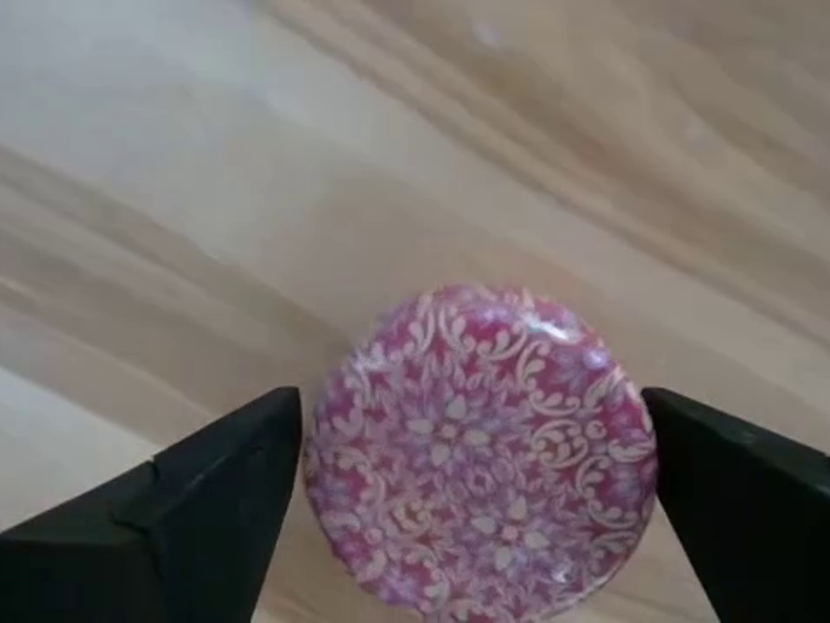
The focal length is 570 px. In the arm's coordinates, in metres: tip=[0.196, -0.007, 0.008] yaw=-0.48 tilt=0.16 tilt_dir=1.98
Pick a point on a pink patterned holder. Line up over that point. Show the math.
Pink patterned holder: at (481, 454)
Spot straight below the gripper: (482, 408)
Offset right in the picture ~ 0.000 m
Offset up in the picture ~ -0.001 m
Picture right, in the arm's axes = (cos(yaw), sin(yaw)) = (cos(-0.48), sin(-0.48)) = (0.887, -0.462)
Picture up, in the arm's axes = (-sin(yaw), cos(yaw)) = (0.462, 0.887)
Move = offset right * picture right + offset up * picture up = 0.000 * (0.887, -0.462) + (-0.001) * (0.462, 0.887) = (0.000, -0.001) m
New position = tip + move = (0.196, -0.007) + (0.000, -0.001) = (0.196, -0.008) m
Distance to move = sqrt(0.000**2 + (-0.001)**2) = 0.001 m
Already lined up (within 0.02 m)? 0.001 < 0.02, so yes
